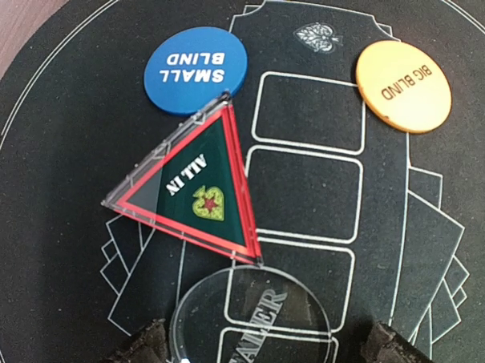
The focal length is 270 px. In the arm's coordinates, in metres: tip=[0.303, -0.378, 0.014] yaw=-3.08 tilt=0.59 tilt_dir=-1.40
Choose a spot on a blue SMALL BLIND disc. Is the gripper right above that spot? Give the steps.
Blue SMALL BLIND disc: at (188, 68)
Going straight down, the gripper lands at: (267, 338)
Error right in the picture ≈ -0.034 m
Error up in the picture ≈ 0.113 m
Picture right, in the arm's axes = (cos(yaw), sin(yaw)) = (cos(-3.08), sin(-3.08)) = (-0.998, -0.062)
Picture up, in the arm's axes = (-sin(yaw), cos(yaw)) = (0.062, -0.998)
Move = error right * picture right + error up * picture up = -0.034 * (-0.998, -0.062) + 0.113 * (0.062, -0.998) = (0.041, -0.111) m
Target = tip + move = (0.303, -0.378) + (0.041, -0.111) = (0.344, -0.489) m
Length of the move = sqrt(0.041^2 + (-0.111)^2) = 0.118 m
Lined up (within 0.02 m)? 0.118 >= 0.02, so no
